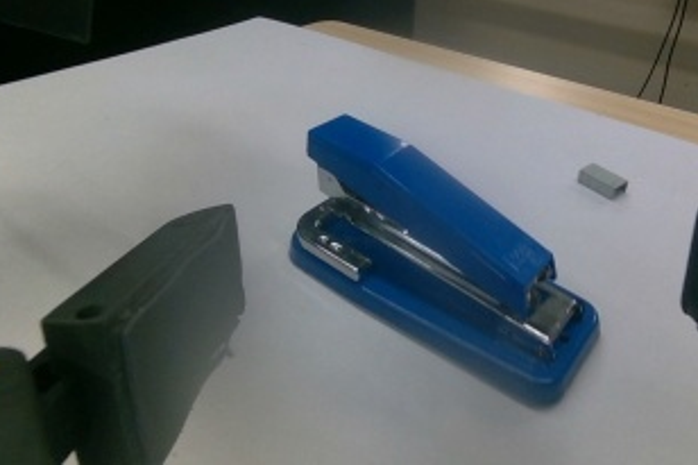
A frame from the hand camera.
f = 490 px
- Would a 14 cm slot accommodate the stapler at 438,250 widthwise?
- Yes.
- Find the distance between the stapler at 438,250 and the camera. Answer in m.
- Roughly 0.183 m from the viewpoint.
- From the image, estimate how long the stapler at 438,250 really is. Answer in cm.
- 12.8 cm or so.
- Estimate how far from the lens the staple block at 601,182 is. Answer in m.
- Around 0.268 m.
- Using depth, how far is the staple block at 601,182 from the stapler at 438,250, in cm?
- ~12.8 cm
